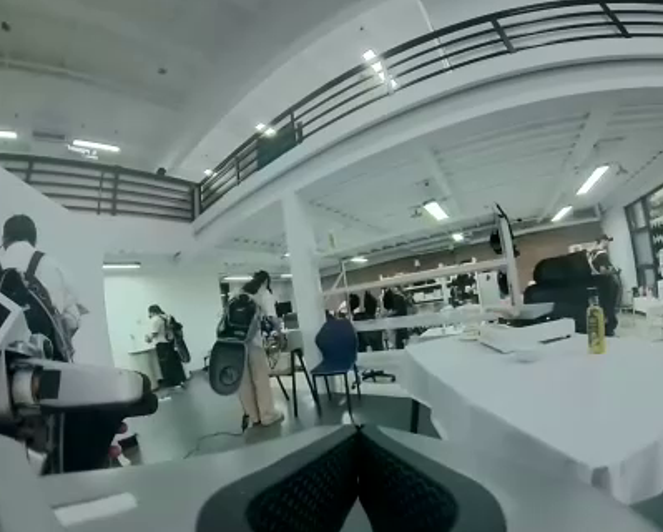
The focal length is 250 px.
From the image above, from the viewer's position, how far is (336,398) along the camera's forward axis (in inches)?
92.30

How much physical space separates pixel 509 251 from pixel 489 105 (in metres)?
1.23

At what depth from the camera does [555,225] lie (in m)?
4.01

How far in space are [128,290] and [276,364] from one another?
4.04 m

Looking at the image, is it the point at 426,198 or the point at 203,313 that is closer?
the point at 426,198

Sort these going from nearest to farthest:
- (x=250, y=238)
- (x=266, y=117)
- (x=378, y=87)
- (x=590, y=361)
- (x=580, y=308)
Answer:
1. (x=590, y=361)
2. (x=580, y=308)
3. (x=378, y=87)
4. (x=266, y=117)
5. (x=250, y=238)

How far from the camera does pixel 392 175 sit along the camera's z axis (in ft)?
10.76

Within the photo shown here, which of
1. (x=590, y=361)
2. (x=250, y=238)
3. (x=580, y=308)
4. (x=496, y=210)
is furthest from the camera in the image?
(x=250, y=238)

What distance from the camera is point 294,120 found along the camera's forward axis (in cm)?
320.5

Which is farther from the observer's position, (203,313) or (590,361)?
(203,313)

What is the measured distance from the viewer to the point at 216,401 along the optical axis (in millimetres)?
2906

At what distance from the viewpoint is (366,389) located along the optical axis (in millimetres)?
2535

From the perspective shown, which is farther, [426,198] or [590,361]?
[426,198]

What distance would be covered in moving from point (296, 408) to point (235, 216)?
272.6 centimetres

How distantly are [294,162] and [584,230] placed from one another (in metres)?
5.62

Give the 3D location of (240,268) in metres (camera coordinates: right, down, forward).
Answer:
(-2.109, 0.026, 5.734)

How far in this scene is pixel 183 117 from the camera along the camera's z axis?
3568 mm

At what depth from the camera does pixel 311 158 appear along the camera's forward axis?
2.75m

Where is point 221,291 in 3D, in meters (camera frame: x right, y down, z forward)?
(-2.602, 0.557, 5.765)

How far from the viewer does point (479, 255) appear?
479.9 cm

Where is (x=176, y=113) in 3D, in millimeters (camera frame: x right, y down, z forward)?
(-2421, -2420, 3463)

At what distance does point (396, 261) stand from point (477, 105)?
3.71 m

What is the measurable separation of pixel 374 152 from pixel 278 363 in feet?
7.18
